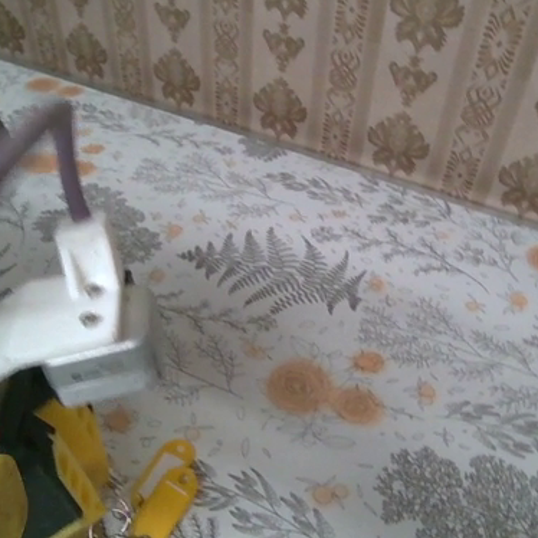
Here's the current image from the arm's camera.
Which way is the white housing at [62, 330], left or right of the gripper jaws?
(1) left (2) right
(1) left

How far is the white housing at [62, 330] in front of your fingers, counting only the direction they point?
(1) 8.0 inches (2) 4.1 inches
(2) 4.1 inches

